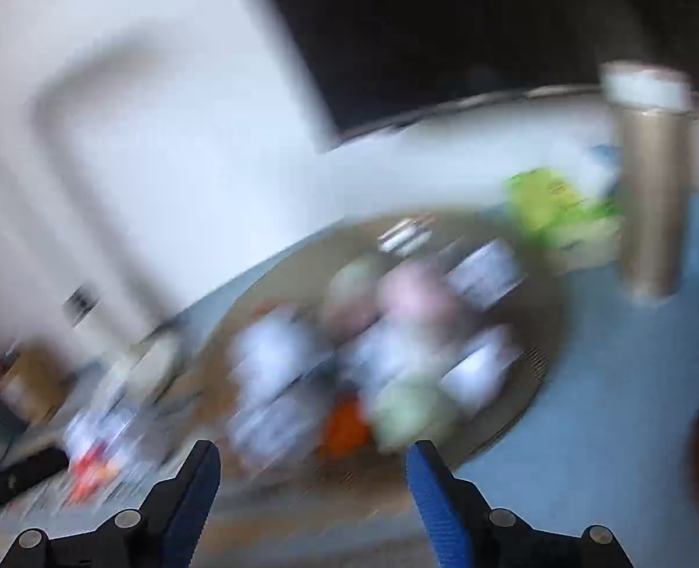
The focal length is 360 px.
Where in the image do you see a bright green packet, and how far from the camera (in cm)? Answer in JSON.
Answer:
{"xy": [557, 210], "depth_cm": 30.1}

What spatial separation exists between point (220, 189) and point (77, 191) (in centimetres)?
19.9

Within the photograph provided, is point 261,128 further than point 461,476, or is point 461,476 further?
point 261,128

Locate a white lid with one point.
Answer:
[648, 89]

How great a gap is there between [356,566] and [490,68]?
0.410 m

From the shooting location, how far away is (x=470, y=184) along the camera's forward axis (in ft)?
1.436

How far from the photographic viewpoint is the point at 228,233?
0.434m

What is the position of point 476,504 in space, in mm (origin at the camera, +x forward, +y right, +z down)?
(73, 34, 53)

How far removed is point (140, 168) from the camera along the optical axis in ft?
1.213

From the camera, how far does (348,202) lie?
1.435 feet

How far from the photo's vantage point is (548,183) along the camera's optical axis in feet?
1.127

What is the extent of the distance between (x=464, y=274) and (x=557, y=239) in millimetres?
135

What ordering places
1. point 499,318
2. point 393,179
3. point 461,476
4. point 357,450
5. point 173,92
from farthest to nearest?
point 393,179 → point 173,92 → point 499,318 → point 357,450 → point 461,476

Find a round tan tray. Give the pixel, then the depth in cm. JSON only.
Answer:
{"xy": [533, 372], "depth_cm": 23.8}

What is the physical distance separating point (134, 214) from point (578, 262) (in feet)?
1.663

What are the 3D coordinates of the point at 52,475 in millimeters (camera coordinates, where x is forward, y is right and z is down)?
(128, -166, 99)

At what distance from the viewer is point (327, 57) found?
0.870 feet

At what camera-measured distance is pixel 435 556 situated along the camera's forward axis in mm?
156

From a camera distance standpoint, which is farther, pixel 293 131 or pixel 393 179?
pixel 393 179

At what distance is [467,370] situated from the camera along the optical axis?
0.650 ft
